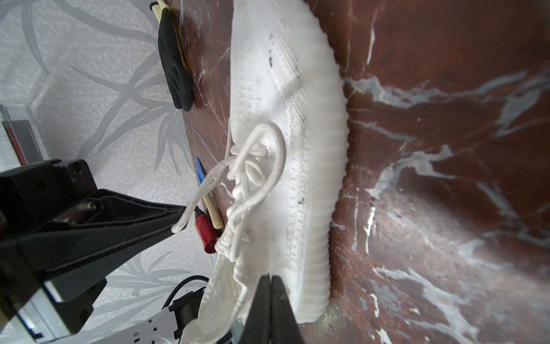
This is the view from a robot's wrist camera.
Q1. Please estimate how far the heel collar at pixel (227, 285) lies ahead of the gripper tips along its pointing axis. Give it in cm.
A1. 4.7cm.

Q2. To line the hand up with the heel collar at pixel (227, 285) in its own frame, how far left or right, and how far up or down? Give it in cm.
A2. 3.4cm to the left, 6.9cm down.

